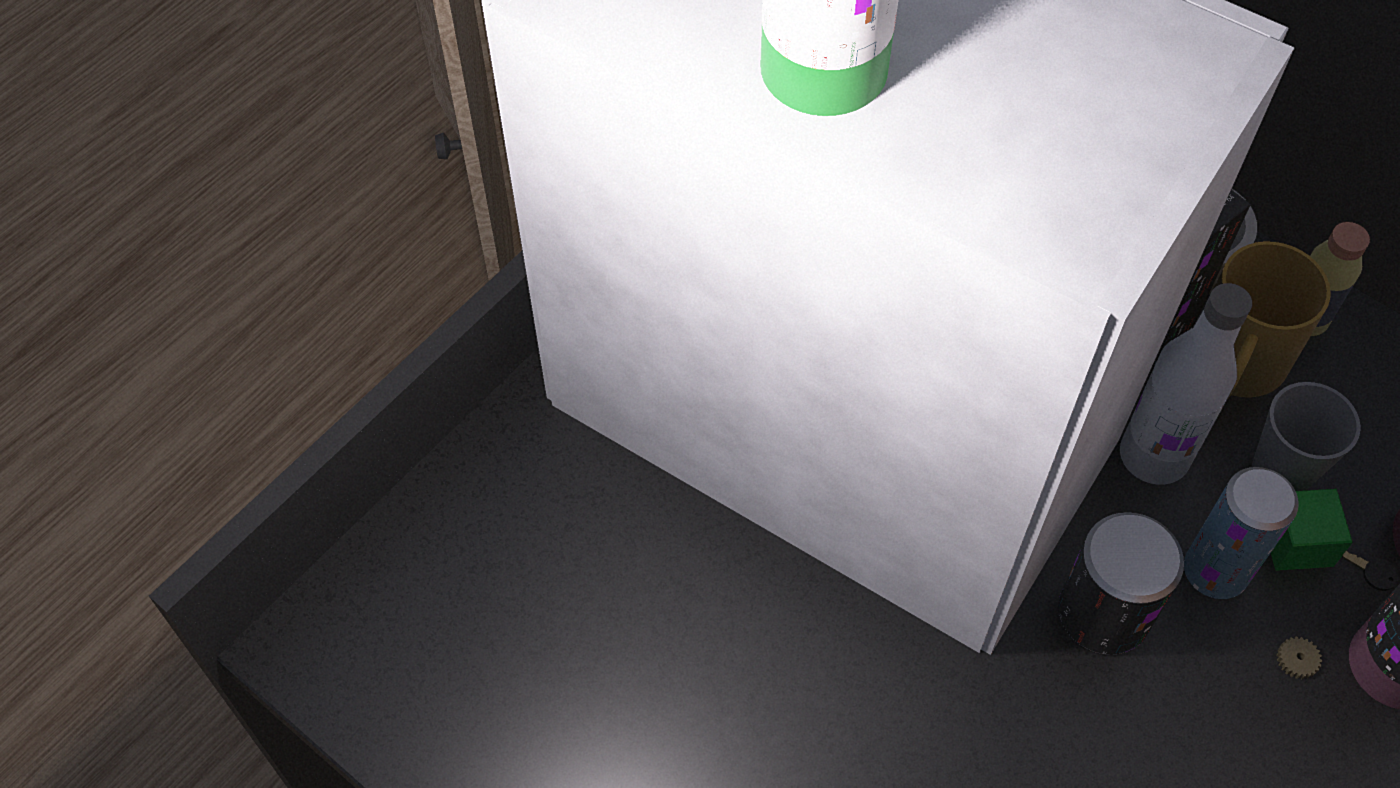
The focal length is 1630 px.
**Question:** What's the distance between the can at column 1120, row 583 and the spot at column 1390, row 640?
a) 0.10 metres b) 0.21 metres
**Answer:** b) 0.21 metres

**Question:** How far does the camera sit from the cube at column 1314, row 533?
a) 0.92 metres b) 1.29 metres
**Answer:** b) 1.29 metres

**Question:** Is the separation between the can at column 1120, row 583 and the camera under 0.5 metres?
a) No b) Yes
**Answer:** a) No

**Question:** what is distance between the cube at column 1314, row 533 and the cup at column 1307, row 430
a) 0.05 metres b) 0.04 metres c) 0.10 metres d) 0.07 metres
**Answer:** c) 0.10 metres

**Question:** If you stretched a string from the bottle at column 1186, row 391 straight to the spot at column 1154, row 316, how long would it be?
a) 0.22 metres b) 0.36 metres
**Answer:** a) 0.22 metres

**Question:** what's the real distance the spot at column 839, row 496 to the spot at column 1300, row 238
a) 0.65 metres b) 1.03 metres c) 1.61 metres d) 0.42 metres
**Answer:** b) 1.03 metres

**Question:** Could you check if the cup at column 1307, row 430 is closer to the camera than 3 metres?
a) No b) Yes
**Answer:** b) Yes

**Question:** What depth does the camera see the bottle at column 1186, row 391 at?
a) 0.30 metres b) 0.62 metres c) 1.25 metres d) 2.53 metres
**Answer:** c) 1.25 metres

